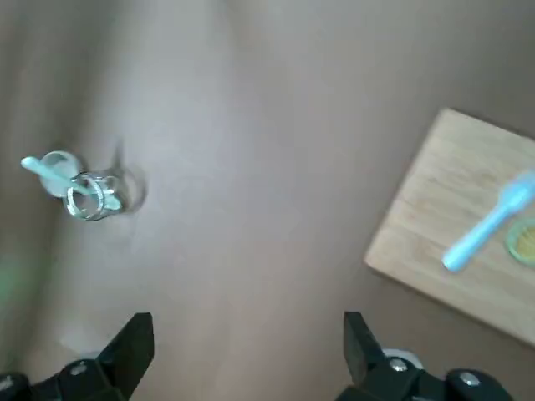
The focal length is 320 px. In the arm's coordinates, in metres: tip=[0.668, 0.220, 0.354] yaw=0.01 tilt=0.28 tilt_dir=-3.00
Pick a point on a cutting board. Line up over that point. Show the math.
Cutting board: pixel (469, 158)
Going straight down, the gripper lands at: (327, 203)
Offset right in the image ≈ 0.185 m
Offset up in the image ≈ 0.068 m
Image right, in the arm's axes = (cos(yaw), sin(yaw)) = (cos(0.01), sin(0.01)) = (1.000, 0.010)
Image up, in the arm's axes = (-sin(yaw), cos(yaw)) = (-0.010, 1.000)
Move = offset right × image right + offset up × image up = 0.185 × (1.000, 0.010) + 0.068 × (-0.010, 1.000) = (0.184, 0.070) m
Goal = tip + move = (0.668, 0.220) + (0.184, 0.070) = (0.852, 0.290) m
Length of the move = √(0.184² + 0.070²) = 0.197 m
Lined up to begin with (within 0.02 m)? 0.197 ≥ 0.02, so no
